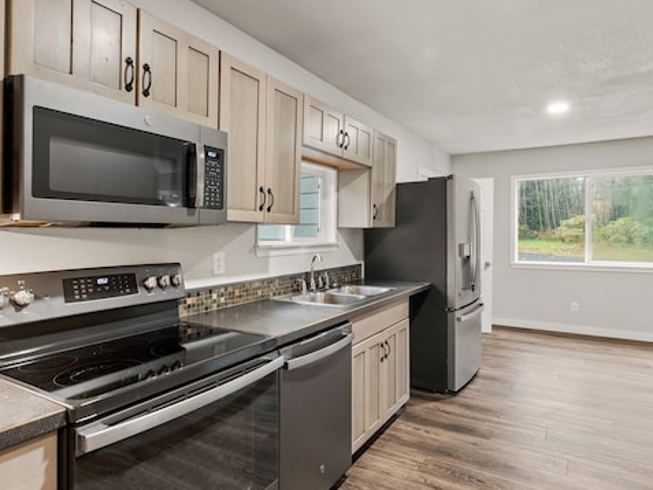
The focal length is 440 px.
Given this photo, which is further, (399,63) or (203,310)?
(399,63)

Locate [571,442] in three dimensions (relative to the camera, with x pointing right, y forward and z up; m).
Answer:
(1.54, 2.73, -1.24)

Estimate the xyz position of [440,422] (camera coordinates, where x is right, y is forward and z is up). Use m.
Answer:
(0.80, 3.05, -1.23)

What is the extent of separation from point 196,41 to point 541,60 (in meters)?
2.27

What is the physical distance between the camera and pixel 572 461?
2.51m

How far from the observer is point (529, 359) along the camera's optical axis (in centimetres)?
443

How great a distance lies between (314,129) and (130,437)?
188 cm

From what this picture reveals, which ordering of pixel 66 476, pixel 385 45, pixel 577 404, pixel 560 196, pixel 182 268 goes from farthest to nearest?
pixel 560 196 > pixel 577 404 > pixel 385 45 > pixel 182 268 > pixel 66 476

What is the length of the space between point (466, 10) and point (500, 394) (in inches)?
112

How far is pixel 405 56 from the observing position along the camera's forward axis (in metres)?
2.83

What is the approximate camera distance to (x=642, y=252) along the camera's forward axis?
507 cm

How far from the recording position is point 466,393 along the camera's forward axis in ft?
11.7

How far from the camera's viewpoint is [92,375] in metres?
1.30

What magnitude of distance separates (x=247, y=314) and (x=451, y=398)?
6.78 ft

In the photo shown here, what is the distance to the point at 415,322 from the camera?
364 cm

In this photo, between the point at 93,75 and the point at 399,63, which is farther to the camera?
the point at 399,63

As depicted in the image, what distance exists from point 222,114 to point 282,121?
45 centimetres

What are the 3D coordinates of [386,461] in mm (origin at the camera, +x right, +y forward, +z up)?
(352, 2549, -1251)

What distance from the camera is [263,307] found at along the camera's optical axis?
94.0 inches

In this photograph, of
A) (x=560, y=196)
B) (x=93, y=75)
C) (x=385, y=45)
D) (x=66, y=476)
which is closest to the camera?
(x=66, y=476)

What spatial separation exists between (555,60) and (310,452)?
2.82 metres

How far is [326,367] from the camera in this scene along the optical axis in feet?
6.82

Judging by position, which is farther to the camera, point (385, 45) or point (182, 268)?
point (385, 45)
